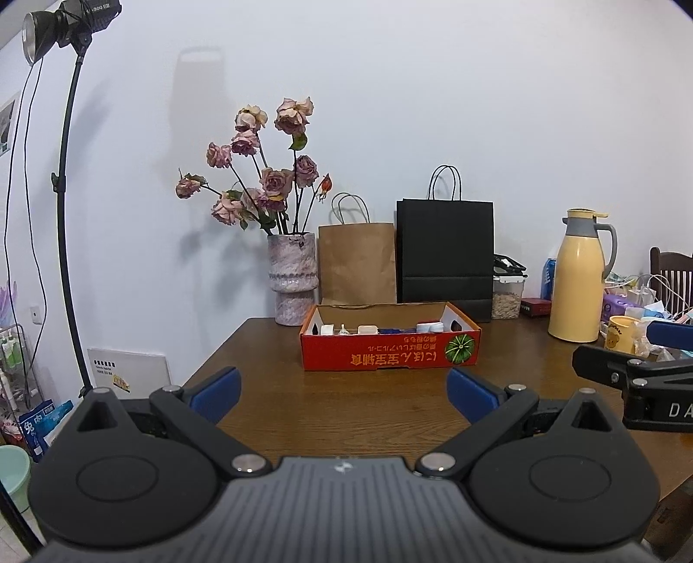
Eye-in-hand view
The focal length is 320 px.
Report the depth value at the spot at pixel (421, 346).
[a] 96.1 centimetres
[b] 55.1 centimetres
b
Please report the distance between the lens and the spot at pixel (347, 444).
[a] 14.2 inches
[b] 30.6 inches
a
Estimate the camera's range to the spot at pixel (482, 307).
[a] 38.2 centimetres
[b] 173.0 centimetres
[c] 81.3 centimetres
c
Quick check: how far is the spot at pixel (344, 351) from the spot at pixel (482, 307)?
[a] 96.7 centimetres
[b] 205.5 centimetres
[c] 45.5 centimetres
c
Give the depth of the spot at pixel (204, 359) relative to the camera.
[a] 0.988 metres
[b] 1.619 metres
a
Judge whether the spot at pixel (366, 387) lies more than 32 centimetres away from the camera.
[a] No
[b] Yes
b
